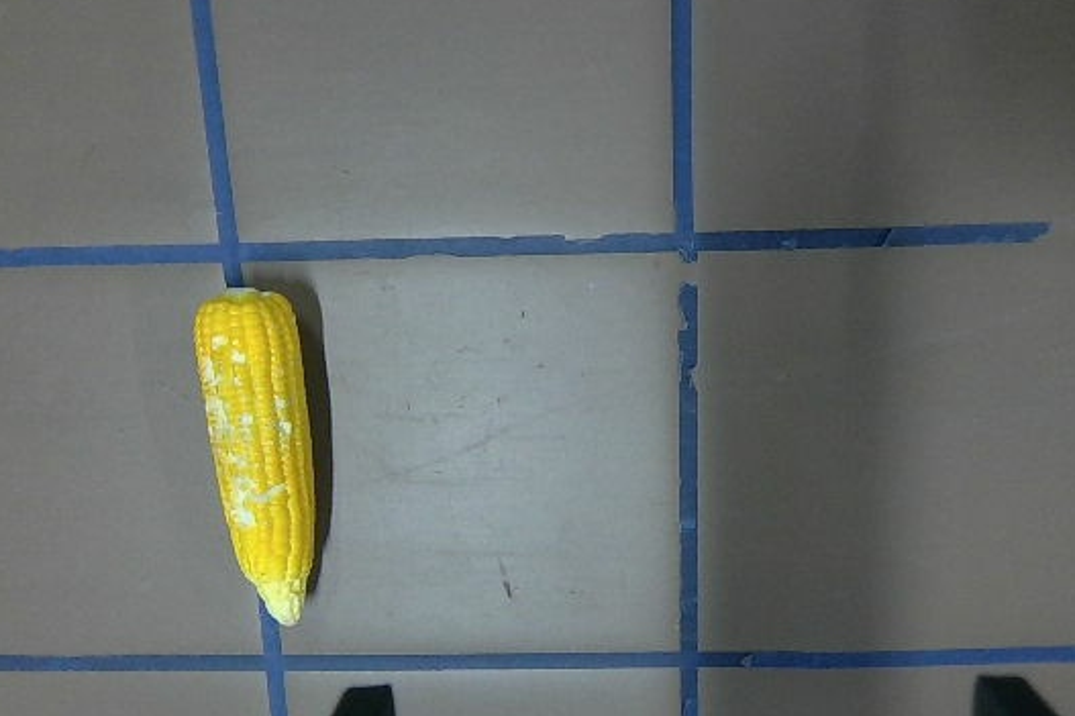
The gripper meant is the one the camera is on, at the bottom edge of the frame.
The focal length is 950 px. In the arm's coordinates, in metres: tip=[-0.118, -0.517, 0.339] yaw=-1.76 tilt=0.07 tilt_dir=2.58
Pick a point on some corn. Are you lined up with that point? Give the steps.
Corn: pixel (258, 451)
Where the gripper would land: (647, 360)
Gap right in the picture ≈ -0.192 m
Gap up in the picture ≈ -0.035 m
Picture right, in the arm's axes = (cos(yaw), sin(yaw)) = (cos(-1.76), sin(-1.76)) = (-0.188, -0.982)
Picture up, in the arm's axes = (-sin(yaw), cos(yaw)) = (0.982, -0.188)
Move = gap right × picture right + gap up × picture up = -0.192 × (-0.188, -0.982) + (-0.035) × (0.982, -0.188) = (0.002, 0.195) m
Target = tip + move = (-0.118, -0.517) + (0.002, 0.195) = (-0.116, -0.322) m
Distance to move = √(0.002² + 0.195²) = 0.195 m
Lined up (within 0.02 m)? 0.195 ≥ 0.02, so no
